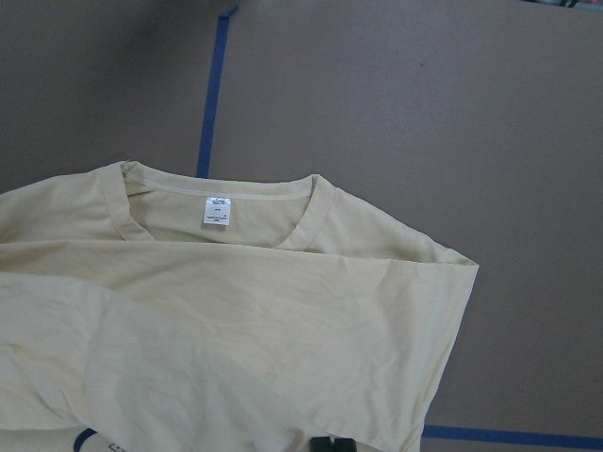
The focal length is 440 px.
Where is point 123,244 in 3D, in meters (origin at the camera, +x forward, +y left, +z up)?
(0.366, 0.149, -0.013)

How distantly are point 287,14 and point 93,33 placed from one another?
17.3cm

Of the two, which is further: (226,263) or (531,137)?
(531,137)

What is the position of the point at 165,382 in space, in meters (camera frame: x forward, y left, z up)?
(0.276, 0.086, -0.097)

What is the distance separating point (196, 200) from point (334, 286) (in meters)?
0.139

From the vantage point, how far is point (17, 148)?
0.370m

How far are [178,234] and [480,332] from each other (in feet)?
0.897

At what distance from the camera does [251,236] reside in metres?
0.375

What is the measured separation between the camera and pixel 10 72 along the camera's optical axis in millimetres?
377

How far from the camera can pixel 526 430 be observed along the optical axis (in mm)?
372

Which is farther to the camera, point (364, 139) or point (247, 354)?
point (364, 139)

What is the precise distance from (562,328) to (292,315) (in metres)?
0.239

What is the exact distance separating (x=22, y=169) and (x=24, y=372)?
17.7 centimetres

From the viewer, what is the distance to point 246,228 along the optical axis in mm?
376

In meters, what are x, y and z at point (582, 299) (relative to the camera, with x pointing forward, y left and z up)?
(0.389, -0.250, -0.064)

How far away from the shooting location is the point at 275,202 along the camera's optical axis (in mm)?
380

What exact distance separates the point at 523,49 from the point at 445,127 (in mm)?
112

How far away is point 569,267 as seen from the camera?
1.287 feet

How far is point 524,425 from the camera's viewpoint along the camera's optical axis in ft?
1.223

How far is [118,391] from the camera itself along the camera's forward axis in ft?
0.899

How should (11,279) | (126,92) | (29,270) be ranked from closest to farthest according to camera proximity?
(11,279)
(29,270)
(126,92)

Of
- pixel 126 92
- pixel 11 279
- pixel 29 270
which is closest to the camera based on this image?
pixel 11 279

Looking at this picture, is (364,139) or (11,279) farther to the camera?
(364,139)
